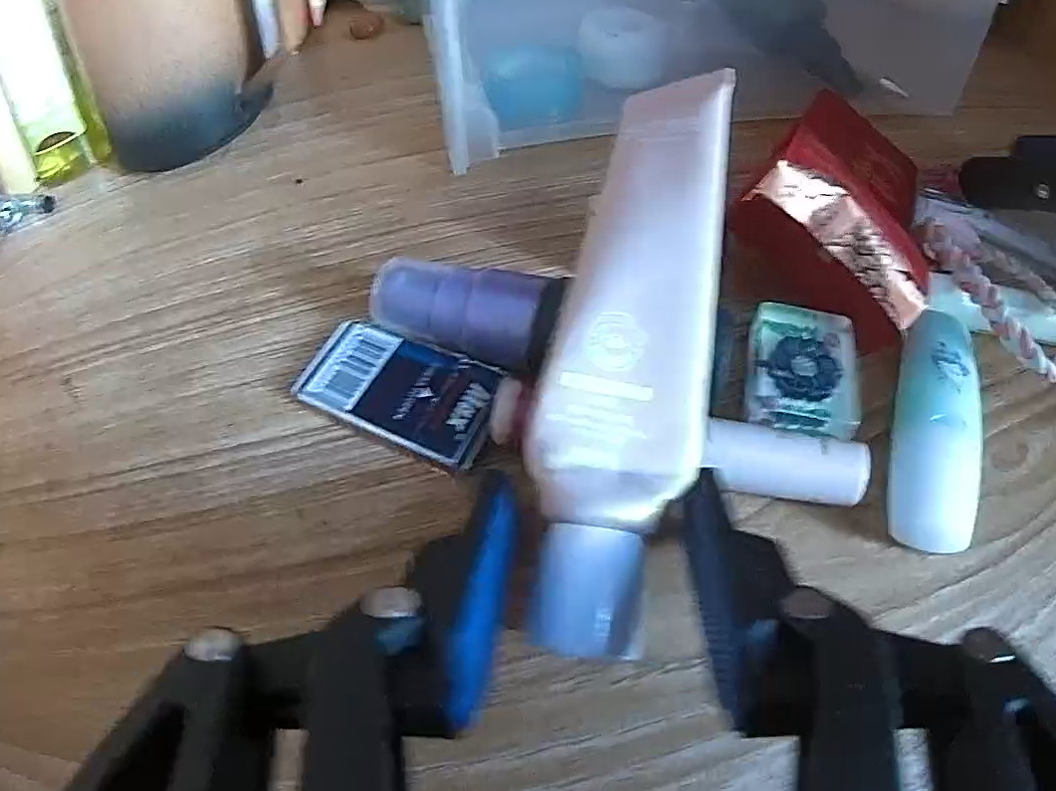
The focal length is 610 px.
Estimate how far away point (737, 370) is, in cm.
15.4
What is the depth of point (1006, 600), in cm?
11.4
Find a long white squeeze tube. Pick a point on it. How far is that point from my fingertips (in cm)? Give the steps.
Where the fingertips would meet: pixel (598, 493), depth ≈ 13.1 cm
Long white squeeze tube: pixel (614, 438), depth ≈ 11.3 cm
Ahead = object depth − fingertip depth = 11.3 − 13.1 = -1.8 cm
Right of the fingertips ≈ 0.3 cm
Down from the fingertips ≈ -1.5 cm
Total distance = √(ahead² + right² + down²) = √((-1.8)² + 0.3² + (-1.5)²) = 2.4 cm
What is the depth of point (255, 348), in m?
0.156
